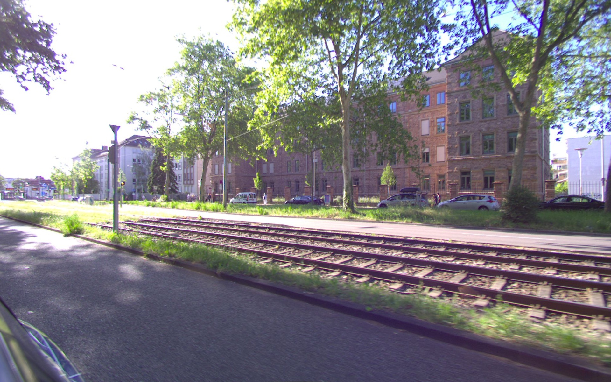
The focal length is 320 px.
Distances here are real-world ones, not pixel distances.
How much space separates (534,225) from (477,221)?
2462mm

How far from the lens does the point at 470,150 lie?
3551 centimetres

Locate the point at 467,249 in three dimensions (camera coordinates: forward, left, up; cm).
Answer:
(891, -468, -162)

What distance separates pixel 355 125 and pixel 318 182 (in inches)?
994

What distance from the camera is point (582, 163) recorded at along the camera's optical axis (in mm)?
76118

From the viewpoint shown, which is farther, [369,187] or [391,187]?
[369,187]

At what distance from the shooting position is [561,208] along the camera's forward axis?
19.5 m

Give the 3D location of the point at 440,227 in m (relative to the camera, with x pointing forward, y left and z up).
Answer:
(16.01, -7.07, -1.85)

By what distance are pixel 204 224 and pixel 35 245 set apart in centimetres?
831

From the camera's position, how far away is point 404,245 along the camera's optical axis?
988 cm

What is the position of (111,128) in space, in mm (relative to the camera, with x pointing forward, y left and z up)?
(10814, 6445, 2026)

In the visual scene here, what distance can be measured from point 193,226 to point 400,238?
1017 cm

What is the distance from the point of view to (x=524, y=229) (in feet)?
46.7

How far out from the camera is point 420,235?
12.1m

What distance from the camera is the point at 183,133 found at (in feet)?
152

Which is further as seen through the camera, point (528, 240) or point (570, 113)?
point (570, 113)

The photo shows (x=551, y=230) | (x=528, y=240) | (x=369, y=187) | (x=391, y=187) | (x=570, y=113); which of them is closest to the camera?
(x=528, y=240)

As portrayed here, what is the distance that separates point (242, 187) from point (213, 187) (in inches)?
303

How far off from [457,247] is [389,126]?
14.5 metres

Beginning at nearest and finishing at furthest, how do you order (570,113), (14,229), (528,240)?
(528,240), (14,229), (570,113)

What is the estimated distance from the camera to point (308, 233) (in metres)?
12.8

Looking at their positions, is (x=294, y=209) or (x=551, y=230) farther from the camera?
(x=294, y=209)

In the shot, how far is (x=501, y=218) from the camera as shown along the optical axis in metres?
15.7
